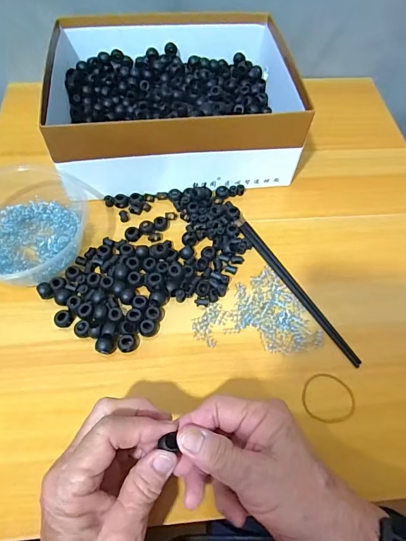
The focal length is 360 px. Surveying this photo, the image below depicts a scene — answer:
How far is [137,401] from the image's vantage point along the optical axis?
0.280 m

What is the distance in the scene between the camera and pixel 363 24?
1.835 feet

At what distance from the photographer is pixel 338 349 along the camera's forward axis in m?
0.361

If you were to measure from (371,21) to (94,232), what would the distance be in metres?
0.532

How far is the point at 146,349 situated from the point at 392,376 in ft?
0.805

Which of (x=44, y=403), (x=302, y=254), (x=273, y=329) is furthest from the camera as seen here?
(x=302, y=254)

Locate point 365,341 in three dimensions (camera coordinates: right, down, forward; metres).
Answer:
(0.166, 0.072, 0.367)

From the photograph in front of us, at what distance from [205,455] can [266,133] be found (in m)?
0.327

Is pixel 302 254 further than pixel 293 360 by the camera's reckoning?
Yes

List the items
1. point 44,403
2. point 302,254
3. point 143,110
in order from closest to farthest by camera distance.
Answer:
point 44,403, point 302,254, point 143,110

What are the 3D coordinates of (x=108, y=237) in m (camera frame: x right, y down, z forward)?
(-0.110, -0.038, 0.418)

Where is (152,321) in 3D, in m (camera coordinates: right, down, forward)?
(-0.051, 0.051, 0.363)

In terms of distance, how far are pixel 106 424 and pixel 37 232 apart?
0.261 metres

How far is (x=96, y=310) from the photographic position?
364mm

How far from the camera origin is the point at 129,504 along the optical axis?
9.19 inches

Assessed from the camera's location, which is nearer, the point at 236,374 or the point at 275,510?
the point at 275,510

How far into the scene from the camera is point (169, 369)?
34.8 cm

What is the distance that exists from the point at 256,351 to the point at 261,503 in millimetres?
151

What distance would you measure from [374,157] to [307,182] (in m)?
0.115

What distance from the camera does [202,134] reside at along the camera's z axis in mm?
386

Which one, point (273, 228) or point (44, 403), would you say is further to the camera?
point (273, 228)

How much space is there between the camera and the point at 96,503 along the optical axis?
23.1 centimetres

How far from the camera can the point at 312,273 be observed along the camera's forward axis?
1.346 ft
